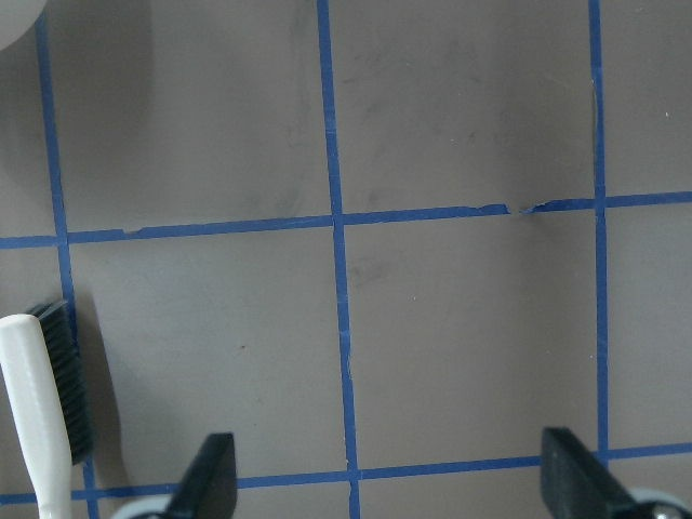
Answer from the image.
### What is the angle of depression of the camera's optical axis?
about 84 deg

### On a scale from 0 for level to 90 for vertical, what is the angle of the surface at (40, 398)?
about 12 deg

